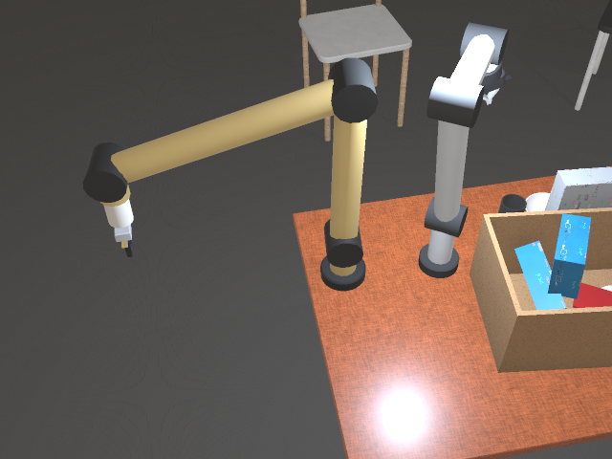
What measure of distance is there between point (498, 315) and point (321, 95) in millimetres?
638

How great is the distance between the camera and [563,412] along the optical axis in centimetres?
136.8

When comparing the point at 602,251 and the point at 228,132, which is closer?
the point at 228,132

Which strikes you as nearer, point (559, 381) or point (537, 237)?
point (559, 381)

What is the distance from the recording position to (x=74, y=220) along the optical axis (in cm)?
275.2

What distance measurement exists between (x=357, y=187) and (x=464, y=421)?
0.563 m

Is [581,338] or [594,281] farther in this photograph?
[594,281]

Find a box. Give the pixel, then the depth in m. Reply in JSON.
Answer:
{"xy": [570, 255], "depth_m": 1.339}

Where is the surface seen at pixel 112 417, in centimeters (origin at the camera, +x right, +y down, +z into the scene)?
(-64.6, 62.7, 208.2)

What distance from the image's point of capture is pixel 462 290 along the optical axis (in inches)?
63.56

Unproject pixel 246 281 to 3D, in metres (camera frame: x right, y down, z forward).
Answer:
(-0.237, 0.206, 2.471)

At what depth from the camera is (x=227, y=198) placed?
2.815 metres

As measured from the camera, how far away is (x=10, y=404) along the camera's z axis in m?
2.131

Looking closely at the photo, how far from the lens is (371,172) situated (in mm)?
2902

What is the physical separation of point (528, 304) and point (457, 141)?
0.549 meters

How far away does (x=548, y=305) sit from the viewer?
1387 millimetres

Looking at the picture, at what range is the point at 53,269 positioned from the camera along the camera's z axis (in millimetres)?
2555

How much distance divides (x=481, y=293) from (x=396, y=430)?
415 millimetres
